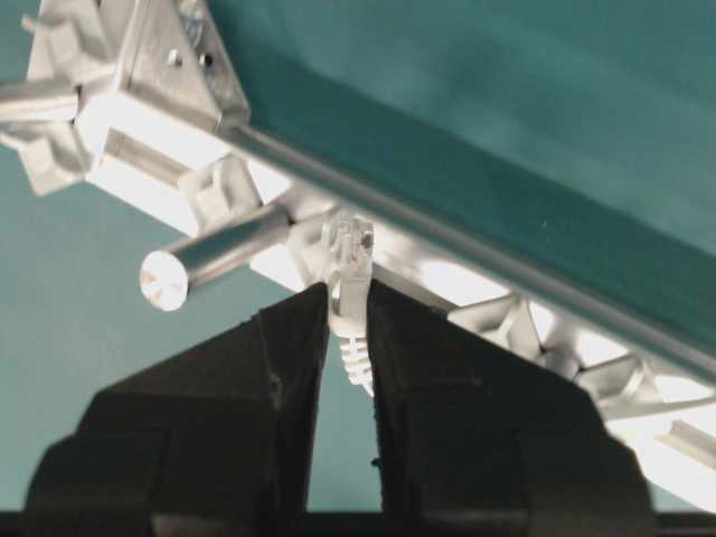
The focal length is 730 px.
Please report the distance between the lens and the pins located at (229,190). 0.193 m.
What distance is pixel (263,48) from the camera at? 0.215 m.
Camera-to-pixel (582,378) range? 0.173 m.
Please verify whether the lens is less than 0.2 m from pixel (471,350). Yes.
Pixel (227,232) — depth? 0.168 m.
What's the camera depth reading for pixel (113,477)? 0.071 m.
